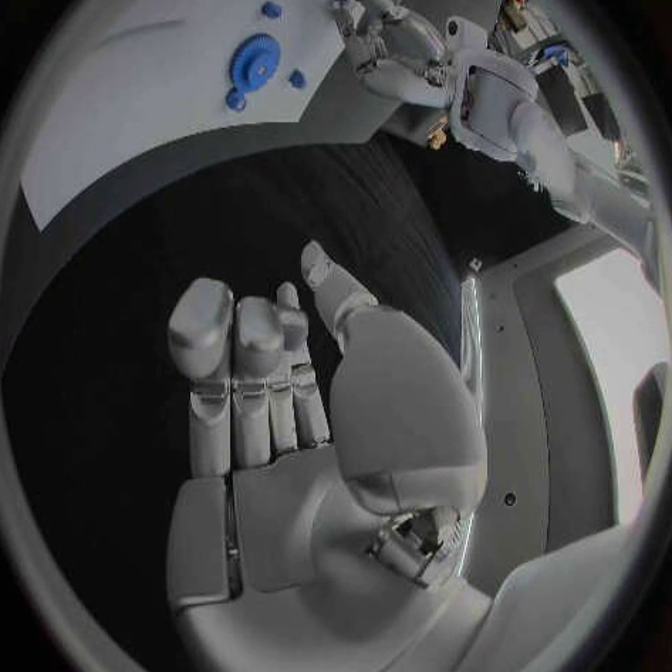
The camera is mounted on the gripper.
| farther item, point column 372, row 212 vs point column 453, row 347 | point column 453, row 347 |
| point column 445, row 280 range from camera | 1.9 meters |
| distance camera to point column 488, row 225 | 2.0 meters |
